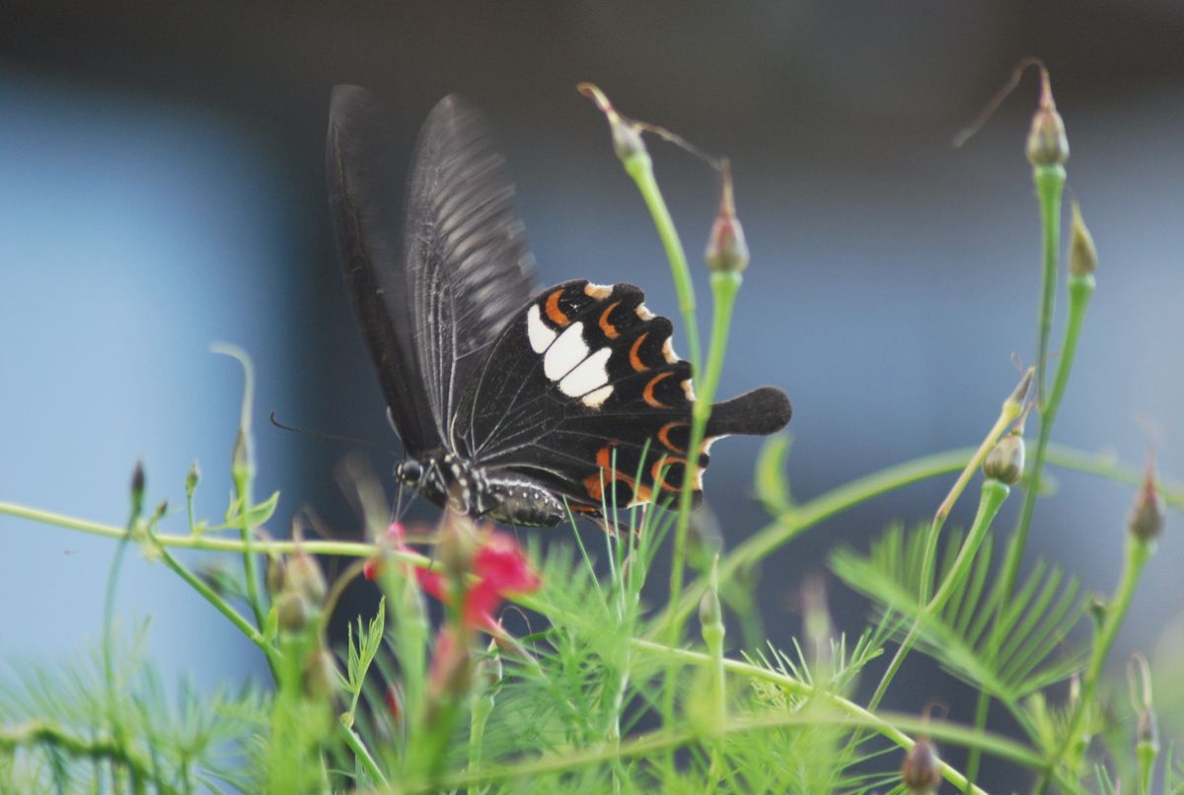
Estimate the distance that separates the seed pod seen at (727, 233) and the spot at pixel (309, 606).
That's roughly 3 inches.
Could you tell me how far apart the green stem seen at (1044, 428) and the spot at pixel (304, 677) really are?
4 inches or so.
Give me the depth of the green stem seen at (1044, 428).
It's 10 inches away.
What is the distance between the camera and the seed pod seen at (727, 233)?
Looks like 10 inches.
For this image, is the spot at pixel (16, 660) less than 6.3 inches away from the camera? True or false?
False
